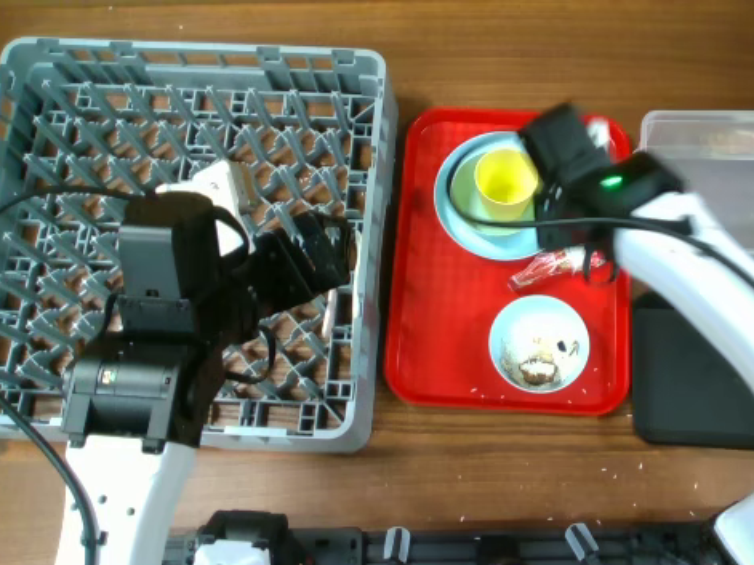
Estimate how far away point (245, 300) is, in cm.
56.3
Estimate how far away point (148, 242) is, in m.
0.466
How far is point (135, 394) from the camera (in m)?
0.445
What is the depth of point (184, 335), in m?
0.495
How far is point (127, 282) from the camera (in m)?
0.479
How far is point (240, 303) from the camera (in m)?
0.557
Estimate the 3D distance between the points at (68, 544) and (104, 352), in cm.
11.4
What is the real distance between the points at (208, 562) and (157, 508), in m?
0.228
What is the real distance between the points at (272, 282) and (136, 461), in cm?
19.9
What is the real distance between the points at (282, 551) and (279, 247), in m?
0.303
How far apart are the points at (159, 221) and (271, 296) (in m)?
0.139
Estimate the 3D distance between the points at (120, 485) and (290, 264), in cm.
22.0
